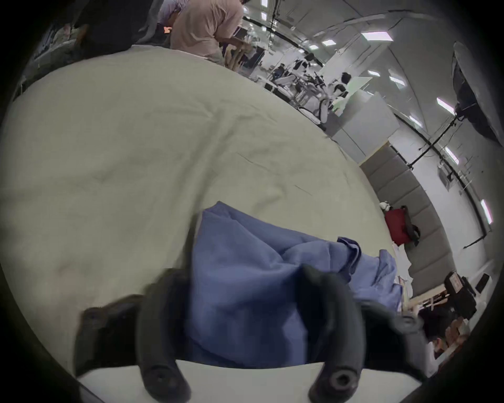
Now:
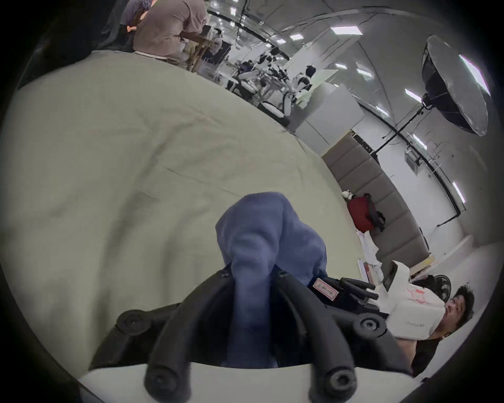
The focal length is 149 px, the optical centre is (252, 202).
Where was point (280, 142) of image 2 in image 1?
[325, 146]
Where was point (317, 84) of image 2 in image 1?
[352, 92]
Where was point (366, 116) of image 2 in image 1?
[401, 126]
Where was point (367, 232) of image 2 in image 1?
[402, 246]
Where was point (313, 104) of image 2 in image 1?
[349, 112]
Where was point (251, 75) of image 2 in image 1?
[287, 81]
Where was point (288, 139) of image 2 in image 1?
[332, 145]
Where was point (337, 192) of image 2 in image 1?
[376, 202]
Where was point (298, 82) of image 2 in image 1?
[334, 89]
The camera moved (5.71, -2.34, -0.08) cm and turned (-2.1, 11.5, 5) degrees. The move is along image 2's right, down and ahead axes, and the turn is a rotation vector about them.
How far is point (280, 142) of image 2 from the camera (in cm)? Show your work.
Same point in image 1: (325, 146)
Lens distortion: too large to triangulate
Depth ≈ 63.5 cm
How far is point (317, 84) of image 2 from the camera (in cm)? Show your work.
Same point in image 1: (352, 92)
Lens distortion: too large to triangulate
Depth ≈ 263.0 cm
